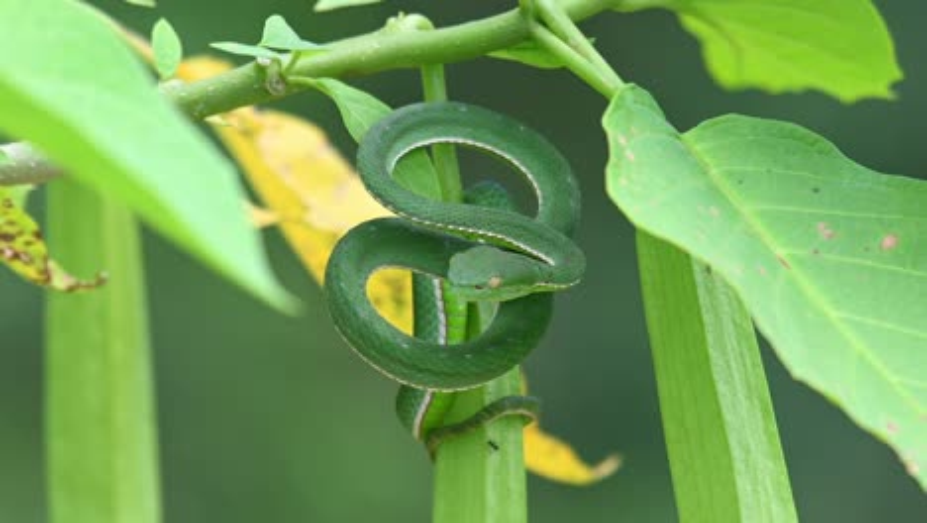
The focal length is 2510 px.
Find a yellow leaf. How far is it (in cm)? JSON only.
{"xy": [327, 216], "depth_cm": 80.3}
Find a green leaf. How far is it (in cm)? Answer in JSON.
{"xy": [365, 119], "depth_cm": 67.3}
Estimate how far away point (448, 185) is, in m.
0.692
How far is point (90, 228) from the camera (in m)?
0.766
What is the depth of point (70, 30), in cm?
47.9
